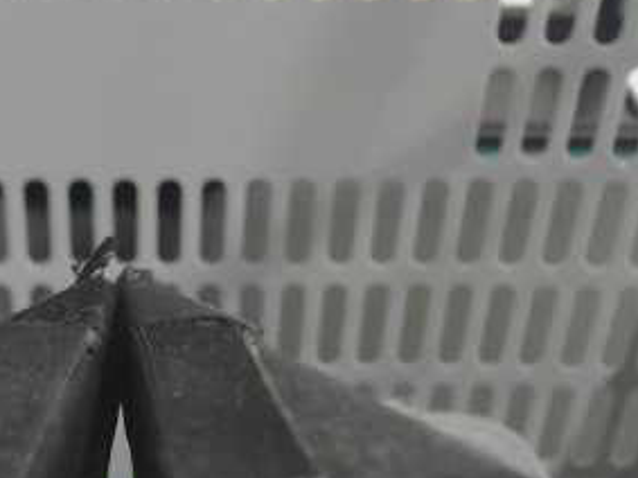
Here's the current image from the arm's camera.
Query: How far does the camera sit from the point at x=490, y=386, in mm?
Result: 562
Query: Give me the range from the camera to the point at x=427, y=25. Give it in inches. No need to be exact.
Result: 18
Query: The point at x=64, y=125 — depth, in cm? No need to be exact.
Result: 47
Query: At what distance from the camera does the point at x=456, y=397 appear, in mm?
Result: 562
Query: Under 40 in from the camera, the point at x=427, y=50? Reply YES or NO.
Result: YES
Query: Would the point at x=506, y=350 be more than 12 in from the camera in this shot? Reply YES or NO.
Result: YES
